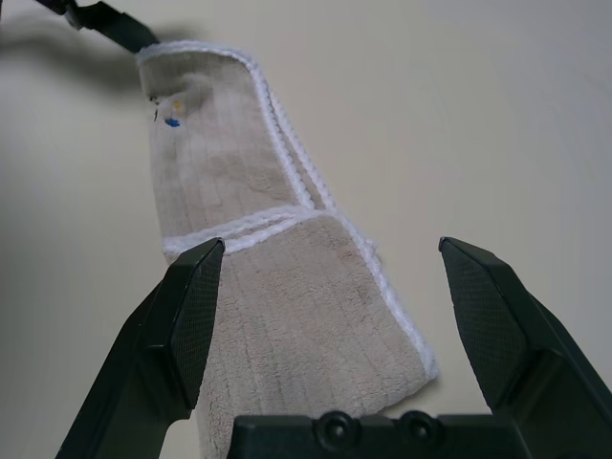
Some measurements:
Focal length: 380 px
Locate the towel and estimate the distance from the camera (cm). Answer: (278, 288), 19.8 cm
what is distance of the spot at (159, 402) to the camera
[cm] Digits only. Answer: 8.2
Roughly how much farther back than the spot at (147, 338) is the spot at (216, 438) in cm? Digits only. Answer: 7.5
